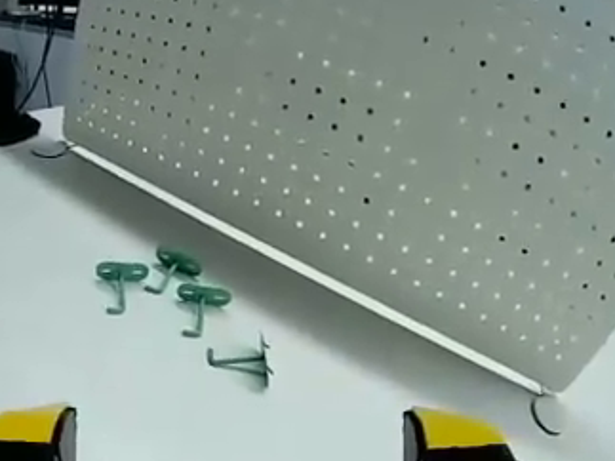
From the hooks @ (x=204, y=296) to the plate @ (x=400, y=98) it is 23.5 cm.
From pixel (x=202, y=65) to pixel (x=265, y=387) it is 31.2 cm.
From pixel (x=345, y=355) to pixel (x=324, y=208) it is 14.0 cm.
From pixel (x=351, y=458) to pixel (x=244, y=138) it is 30.4 cm.
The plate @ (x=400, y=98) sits 32.9 cm from the camera.
